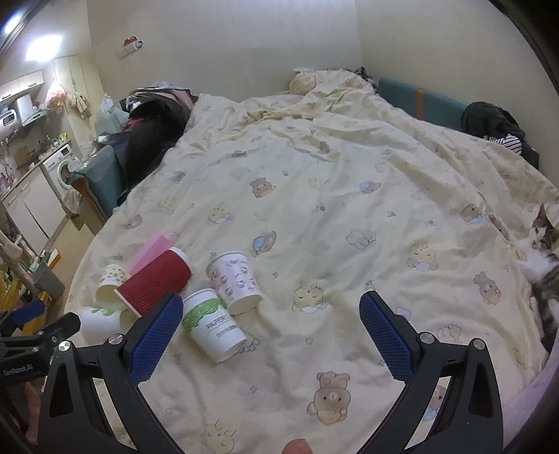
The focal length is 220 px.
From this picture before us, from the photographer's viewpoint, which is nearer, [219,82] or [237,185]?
[237,185]

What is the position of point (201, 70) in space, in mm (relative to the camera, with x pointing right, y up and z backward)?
(-496, 1157, -1154)

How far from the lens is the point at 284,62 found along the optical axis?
1.185 meters

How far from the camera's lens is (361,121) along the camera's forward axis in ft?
2.303

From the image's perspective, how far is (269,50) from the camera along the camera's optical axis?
44.05 inches

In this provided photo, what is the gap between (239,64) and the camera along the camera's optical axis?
3.849ft

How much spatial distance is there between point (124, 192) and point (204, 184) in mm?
304

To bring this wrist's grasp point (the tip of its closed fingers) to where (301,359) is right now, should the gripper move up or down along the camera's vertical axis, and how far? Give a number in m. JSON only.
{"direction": "down", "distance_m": 0.124}

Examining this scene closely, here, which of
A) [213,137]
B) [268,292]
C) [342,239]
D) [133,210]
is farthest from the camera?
[213,137]

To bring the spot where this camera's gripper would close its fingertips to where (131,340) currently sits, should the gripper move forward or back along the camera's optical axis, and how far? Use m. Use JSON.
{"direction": "back", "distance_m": 0.064}

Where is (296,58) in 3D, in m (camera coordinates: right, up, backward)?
(0.184, 1.245, -1.164)

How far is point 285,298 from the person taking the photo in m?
0.307

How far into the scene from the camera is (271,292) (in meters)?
0.317

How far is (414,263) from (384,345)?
0.281 meters

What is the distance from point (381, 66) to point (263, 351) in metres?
1.685

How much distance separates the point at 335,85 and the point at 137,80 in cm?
139.5

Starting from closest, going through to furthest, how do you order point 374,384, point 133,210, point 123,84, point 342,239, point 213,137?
point 374,384
point 342,239
point 133,210
point 213,137
point 123,84

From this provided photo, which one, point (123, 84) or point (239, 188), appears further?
point (123, 84)

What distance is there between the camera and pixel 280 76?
1.257m

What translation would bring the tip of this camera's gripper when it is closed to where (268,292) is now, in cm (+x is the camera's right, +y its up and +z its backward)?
(-0.4, -5.4, -18.9)

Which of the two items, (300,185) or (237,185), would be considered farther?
(237,185)

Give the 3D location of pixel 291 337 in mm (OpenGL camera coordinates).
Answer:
(28, -139, -259)

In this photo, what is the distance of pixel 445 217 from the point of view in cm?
33.5

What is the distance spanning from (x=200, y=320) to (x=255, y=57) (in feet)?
5.331

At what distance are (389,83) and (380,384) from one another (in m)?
1.472

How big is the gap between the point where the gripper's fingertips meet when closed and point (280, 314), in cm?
17.8

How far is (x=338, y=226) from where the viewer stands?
370 millimetres
